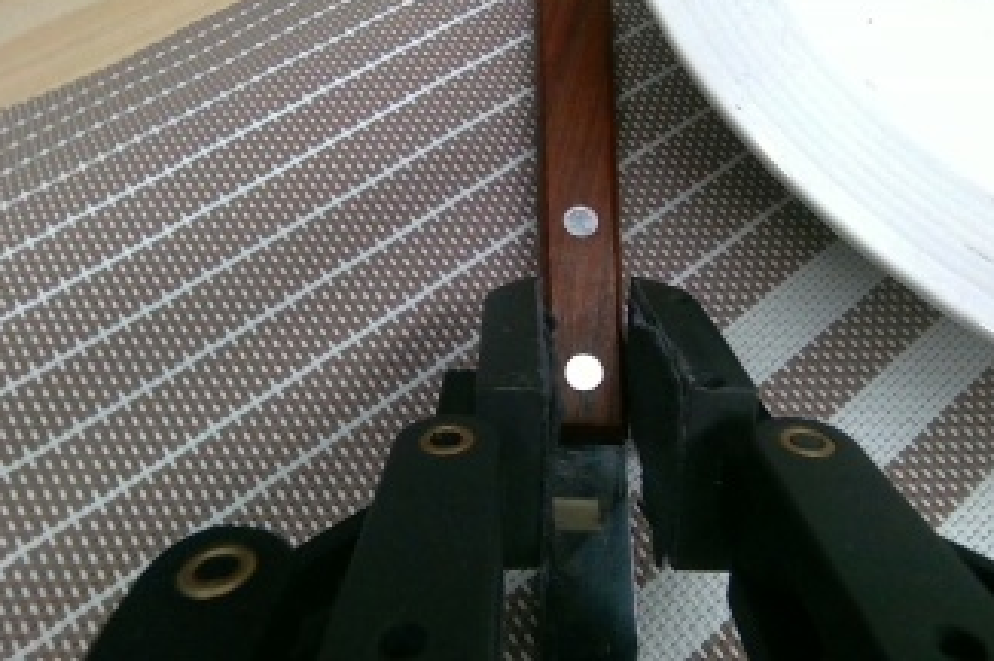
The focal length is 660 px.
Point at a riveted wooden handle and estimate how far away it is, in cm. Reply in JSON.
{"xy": [574, 10], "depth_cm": 12.7}
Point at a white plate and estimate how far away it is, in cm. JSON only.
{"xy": [934, 65], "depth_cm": 13.6}
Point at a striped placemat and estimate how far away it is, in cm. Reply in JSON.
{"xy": [202, 245], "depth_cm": 12.0}
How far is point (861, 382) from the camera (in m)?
0.114
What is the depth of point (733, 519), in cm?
7.4
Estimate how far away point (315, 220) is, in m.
0.123
